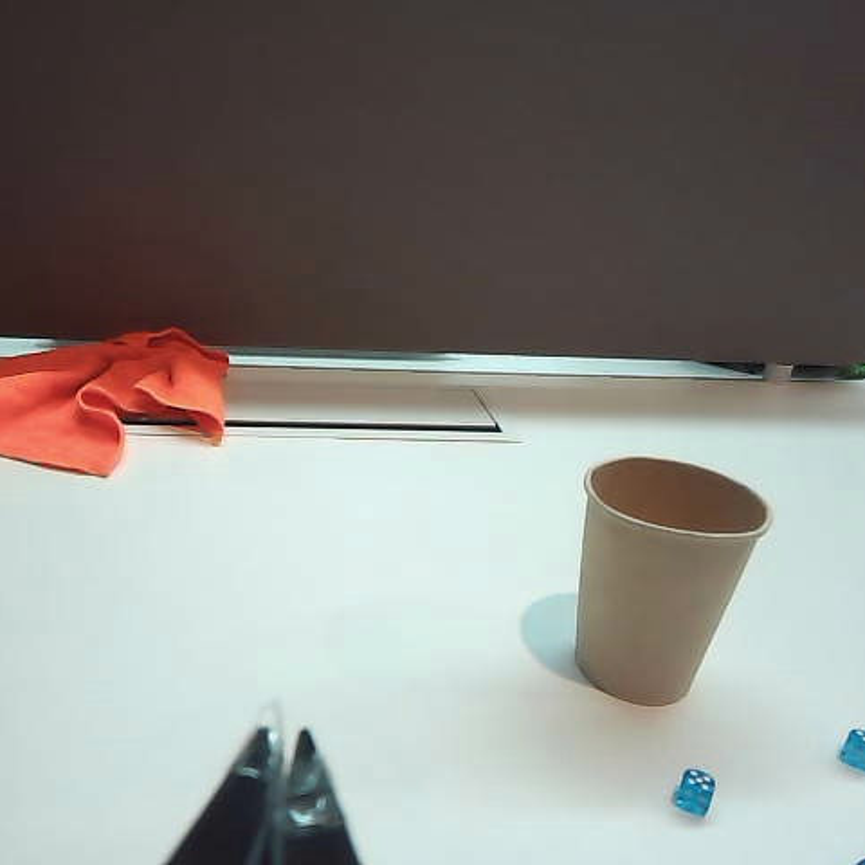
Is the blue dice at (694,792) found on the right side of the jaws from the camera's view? Yes.
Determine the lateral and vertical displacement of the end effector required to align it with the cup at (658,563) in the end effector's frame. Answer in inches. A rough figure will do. Go 5in to the right and 5in down.
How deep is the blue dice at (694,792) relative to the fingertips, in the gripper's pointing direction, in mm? 142mm.
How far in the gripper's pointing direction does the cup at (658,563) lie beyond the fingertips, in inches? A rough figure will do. 8in more.
